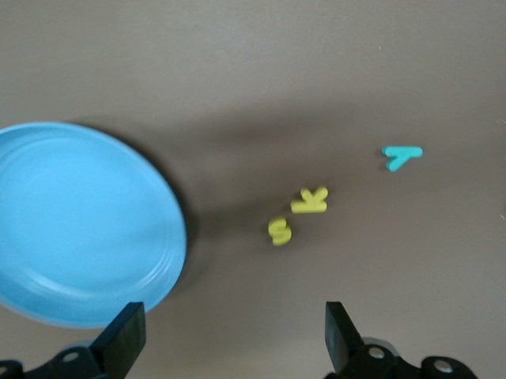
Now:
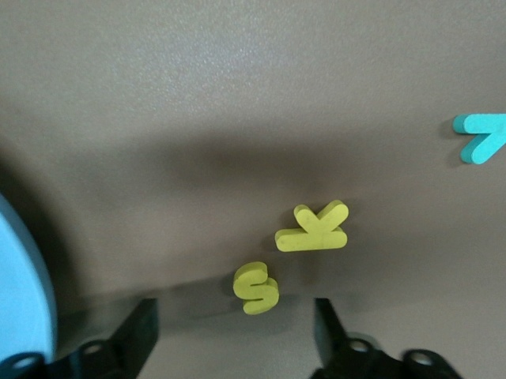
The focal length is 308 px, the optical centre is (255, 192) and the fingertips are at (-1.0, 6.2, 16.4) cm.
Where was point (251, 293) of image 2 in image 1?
[277, 233]
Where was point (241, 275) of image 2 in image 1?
[273, 223]
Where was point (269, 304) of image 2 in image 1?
[285, 240]
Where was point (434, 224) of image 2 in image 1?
[371, 201]
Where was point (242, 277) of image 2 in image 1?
[273, 224]
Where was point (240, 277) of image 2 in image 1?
[272, 224]
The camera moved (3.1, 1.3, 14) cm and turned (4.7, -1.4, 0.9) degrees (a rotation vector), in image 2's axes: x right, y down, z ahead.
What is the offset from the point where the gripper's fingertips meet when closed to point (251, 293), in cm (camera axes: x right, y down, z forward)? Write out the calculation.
Match in image 1: (277, 233)
Lens distortion: small
Without the rotation = (277, 233) rotated by (-4.7, 1.4, -0.9) degrees = (286, 259)
Shift in x = 286 - 251 = 35 px
Pixels from centre = 286 - 255 = 31 px
Depth = (focal length * move right - pixels from centre * move ahead) / shift = (308 * 3.1 - 31 * 14) / 35 = (954.8 - 434) / 35 = 520.8 / 35 = 14.9 cm
Right of the camera = (x - centre x) * depth / focal length = (251 - 255) * 14.9 / 308 = -0.2 cm
Down from the camera = (y - centre y) * depth / focal length = (293 - 192) * 14.9 / 308 = 4.9 cm
From the fingertips = (right, down, depth) - fingertips = (-0.2, 4.9, 14.9) - (-1.0, 6.2, 16.4) = (0.8, -1.3, -1.5) cm
Would the fingertips close on that exact spot? maybe
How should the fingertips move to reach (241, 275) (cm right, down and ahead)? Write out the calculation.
Match in image 1: (273, 223)
Lens distortion: small
Without the rotation = (273, 223) rotated by (-4.7, 1.4, -0.9) degrees = (282, 249)
Shift in x = 282 - 241 = 41 px
Pixels from centre = 282 - 255 = 27 px
Depth = (focal length * move right - pixels from centre * move ahead) / shift = (308 * 3.1 - 27 * 14) / 41 = (954.8 - 378) / 41 = 576.8 / 41 = 14.1 cm
Right of the camera = (x - centre x) * depth / focal length = (241 - 255) * 14.1 / 308 = -0.6 cm
Down from the camera = (y - centre y) * depth / focal length = (275 - 192) * 14.1 / 308 = 3.8 cm
From the fingertips = (right, down, depth) - fingertips = (-0.6, 3.8, 14.1) - (-1.0, 6.2, 16.4) = (0.4, -2.4, -2.3) cm
Would the fingertips close on that exact spot? no
